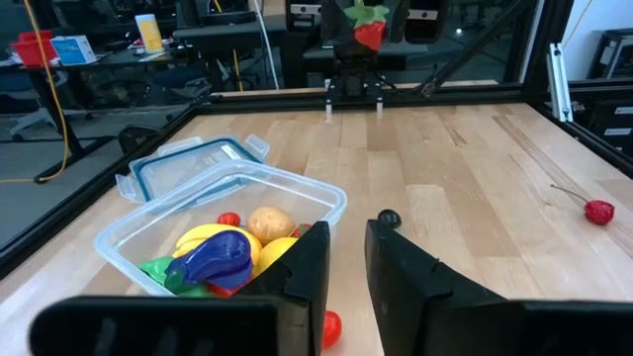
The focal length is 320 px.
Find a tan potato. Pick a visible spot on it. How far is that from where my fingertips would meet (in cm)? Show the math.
Where the fingertips would meet: pixel (349, 237), depth ~ 11.0 cm
Tan potato: pixel (271, 223), depth ~ 32.0 cm
Ahead = object depth - fingertip depth = 32.0 - 11.0 = 21.0 cm
Right of the fingertips ~ -5.8 cm
Down from the fingertips ~ 2.4 cm
Distance = sqrt(ahead**2 + right**2 + down**2) = sqrt(21.0**2 + (-5.8)**2 + 2.4**2) = 21.9 cm
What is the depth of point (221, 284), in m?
0.250
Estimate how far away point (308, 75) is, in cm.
100.2
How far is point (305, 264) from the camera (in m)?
0.073
